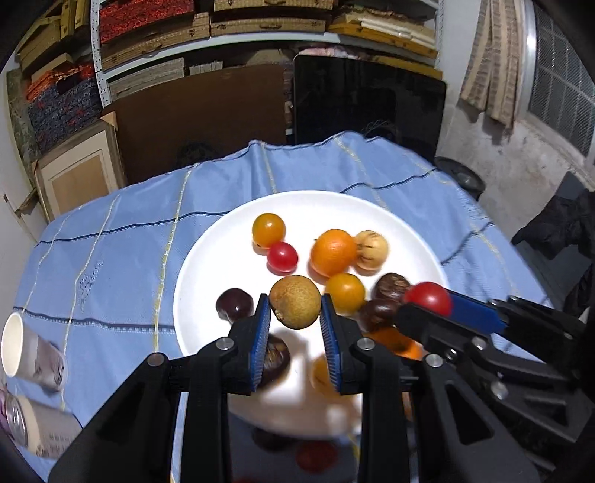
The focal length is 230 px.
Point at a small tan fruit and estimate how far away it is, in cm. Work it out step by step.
Location: (372, 245)
Edge pixels: (371, 231), (372, 270)
Size in the image = √((372 - 371)² + (270 - 231)²) = 39 px
Actual size ≈ 3.8 cm
Depth = focal length · actual size / size in the image = 230 · 3.8 / 39 = 22.4 cm
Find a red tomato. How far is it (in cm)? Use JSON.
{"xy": [428, 295], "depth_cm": 10.1}
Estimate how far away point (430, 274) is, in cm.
20.6
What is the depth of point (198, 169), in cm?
37.7
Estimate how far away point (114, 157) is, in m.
0.767
